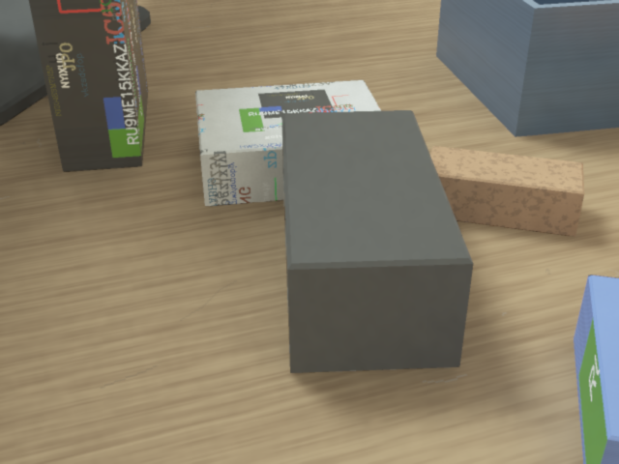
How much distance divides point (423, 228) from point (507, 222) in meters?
0.092

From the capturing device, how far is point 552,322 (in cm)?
27.1

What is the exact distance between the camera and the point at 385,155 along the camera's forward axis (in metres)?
0.285

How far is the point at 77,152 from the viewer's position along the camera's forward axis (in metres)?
0.362

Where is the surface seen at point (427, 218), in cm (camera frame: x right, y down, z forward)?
(3.8, -0.4, 24.7)

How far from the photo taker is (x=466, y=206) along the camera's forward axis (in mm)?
322

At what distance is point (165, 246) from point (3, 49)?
0.250m

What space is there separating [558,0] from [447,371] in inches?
13.01

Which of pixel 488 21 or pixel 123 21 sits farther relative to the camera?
pixel 488 21

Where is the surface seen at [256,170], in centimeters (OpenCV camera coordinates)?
(-2.3, -2.7, 33.3)

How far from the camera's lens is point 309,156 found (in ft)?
0.935

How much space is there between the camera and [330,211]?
25.1 centimetres

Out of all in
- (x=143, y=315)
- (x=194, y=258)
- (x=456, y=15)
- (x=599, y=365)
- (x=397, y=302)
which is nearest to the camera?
(x=599, y=365)

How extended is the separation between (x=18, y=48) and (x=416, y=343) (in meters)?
0.360

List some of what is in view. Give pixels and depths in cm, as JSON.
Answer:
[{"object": "block", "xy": [369, 246], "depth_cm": 23.3}]

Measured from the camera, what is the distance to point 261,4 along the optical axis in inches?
23.75

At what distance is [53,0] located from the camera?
1.065 feet

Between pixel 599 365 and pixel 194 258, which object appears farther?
pixel 194 258
